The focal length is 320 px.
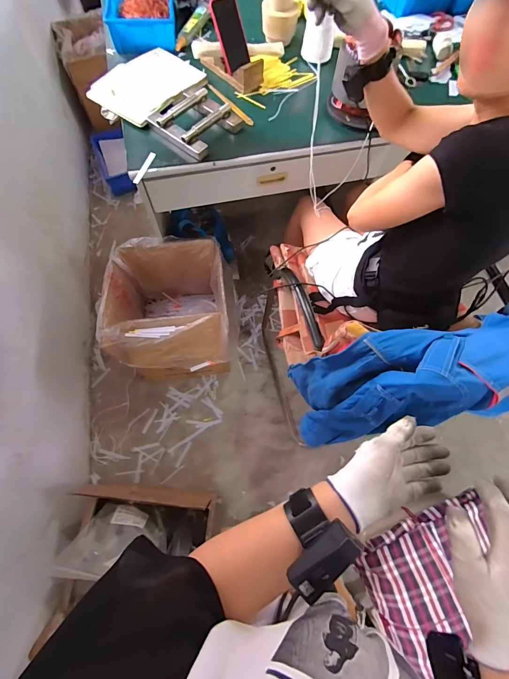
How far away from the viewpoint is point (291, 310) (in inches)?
39.66

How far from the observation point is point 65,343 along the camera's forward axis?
132.5 centimetres

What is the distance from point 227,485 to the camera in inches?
54.25

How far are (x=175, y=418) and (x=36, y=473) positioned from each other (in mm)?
565

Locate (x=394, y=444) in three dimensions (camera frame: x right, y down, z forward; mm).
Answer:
(151, 114, 346)

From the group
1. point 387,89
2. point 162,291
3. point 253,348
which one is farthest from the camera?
point 253,348

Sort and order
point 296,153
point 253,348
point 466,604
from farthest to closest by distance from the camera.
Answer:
point 253,348 → point 296,153 → point 466,604

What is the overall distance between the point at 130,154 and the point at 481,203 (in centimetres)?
87.3

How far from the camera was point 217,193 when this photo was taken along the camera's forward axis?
1.066 m

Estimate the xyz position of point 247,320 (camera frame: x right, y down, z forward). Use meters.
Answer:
(-0.036, -0.093, 1.599)

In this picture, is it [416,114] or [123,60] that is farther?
[123,60]

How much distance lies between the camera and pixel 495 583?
277 millimetres

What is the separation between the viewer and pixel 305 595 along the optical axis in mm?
286

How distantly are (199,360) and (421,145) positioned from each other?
93.7 centimetres

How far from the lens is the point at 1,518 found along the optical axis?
0.856m

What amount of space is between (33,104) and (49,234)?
0.610 m

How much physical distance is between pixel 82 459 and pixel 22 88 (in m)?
1.547

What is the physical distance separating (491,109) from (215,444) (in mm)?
1344

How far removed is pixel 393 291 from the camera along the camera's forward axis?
79.6 cm

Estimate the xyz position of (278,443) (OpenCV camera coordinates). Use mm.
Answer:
(105, 462, 1414)

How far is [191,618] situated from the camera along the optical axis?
0.262 meters

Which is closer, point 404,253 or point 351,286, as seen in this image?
point 404,253

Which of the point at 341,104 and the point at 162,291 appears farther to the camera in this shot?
the point at 162,291
